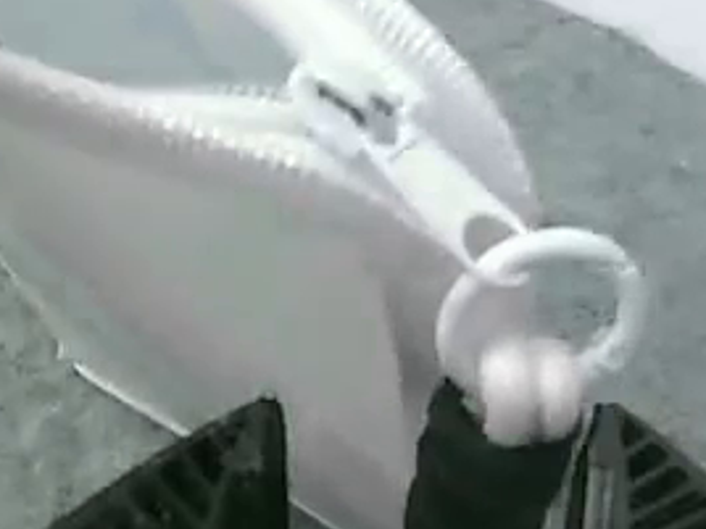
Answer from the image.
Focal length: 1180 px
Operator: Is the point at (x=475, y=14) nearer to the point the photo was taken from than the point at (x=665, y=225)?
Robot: no
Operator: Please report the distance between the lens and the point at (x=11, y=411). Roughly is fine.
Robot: 31 cm
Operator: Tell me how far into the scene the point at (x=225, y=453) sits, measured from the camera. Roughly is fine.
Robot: 12 cm
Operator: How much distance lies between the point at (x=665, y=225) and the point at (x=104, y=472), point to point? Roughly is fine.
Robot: 19 cm
